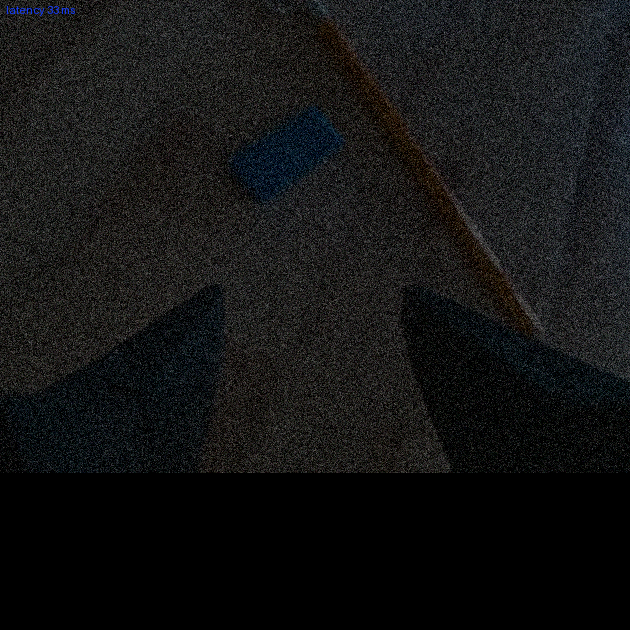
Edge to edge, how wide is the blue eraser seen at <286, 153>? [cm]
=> Approx. 2.0 centimeters.
